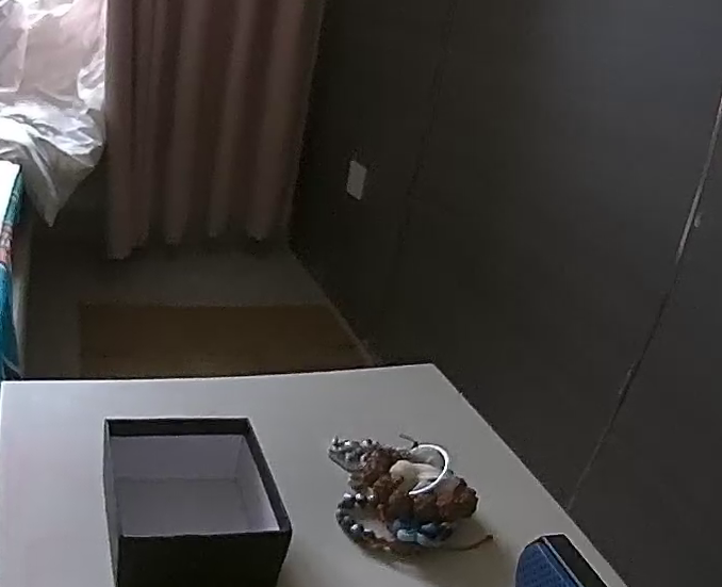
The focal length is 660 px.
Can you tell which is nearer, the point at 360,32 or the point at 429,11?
the point at 429,11

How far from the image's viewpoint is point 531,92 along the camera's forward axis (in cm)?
109.4

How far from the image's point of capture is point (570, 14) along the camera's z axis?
991mm

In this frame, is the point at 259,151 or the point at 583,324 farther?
the point at 259,151

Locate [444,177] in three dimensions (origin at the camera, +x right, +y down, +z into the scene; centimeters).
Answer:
(17.8, -24.1, 134.9)

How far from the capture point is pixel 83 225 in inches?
68.92

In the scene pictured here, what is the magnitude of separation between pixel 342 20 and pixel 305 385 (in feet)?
4.75

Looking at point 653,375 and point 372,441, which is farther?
point 653,375

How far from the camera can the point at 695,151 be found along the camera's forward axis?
31.03 inches

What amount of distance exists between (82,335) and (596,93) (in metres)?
1.19

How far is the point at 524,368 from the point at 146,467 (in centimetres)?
80.1

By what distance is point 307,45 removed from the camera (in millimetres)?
1868

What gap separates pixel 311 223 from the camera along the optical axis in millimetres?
1991

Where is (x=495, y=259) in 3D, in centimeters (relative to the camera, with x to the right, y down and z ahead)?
(24.9, -6.4, 119.1)

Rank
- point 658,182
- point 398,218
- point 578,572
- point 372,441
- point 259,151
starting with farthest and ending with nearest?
point 259,151
point 398,218
point 658,182
point 372,441
point 578,572

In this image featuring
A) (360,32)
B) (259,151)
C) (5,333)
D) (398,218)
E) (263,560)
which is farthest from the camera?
(259,151)

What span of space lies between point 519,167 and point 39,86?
1226 millimetres

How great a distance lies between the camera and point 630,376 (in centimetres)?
88.9

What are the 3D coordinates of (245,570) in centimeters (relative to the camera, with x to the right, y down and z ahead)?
(-6.5, 16.5, 36.2)

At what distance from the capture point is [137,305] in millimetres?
1605

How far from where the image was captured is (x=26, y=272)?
3.756 feet

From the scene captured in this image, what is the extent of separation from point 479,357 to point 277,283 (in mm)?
828

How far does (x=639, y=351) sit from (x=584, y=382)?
0.404ft
